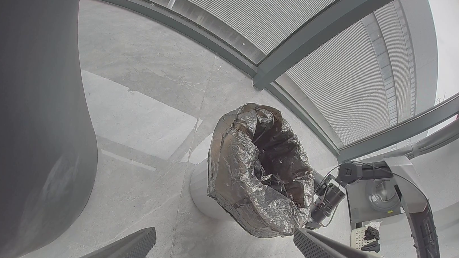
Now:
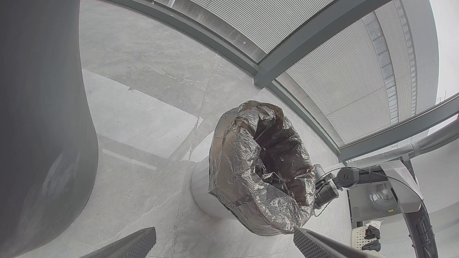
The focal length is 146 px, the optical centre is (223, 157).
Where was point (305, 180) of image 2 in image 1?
[304, 182]
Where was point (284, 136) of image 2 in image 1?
[283, 138]
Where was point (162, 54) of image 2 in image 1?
[161, 56]
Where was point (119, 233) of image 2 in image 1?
[118, 234]
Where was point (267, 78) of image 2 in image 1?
[266, 79]
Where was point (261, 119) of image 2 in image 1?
[260, 122]
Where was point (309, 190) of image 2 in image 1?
[307, 192]
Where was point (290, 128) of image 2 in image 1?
[289, 130]
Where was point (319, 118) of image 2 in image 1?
[318, 119]
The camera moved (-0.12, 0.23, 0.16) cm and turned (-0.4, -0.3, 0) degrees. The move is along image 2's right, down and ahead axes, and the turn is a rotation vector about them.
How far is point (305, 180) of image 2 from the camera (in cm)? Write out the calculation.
Same point in image 1: (304, 182)
Lens distortion: too large to triangulate
Estimated depth ~ 29.7 cm
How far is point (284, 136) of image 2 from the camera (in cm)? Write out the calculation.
Same point in image 1: (283, 138)
Lens distortion: small
Without the rotation = (283, 138) rotated by (0.4, 0.3, 0) degrees = (284, 137)
Parallax in y = 137 - 136 = 1 px, too small to triangulate
Estimated depth ~ 32.1 cm
